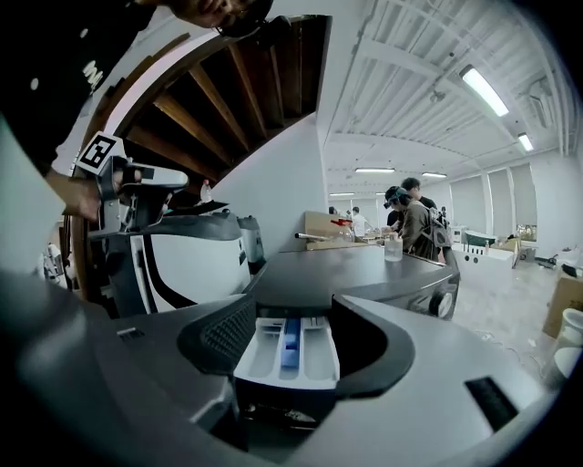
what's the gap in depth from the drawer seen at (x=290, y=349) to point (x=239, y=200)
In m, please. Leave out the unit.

1.4

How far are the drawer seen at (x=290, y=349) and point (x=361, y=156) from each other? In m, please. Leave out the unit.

4.0

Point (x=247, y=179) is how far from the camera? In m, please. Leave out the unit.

1.6

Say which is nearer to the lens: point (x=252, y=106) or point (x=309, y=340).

point (x=309, y=340)

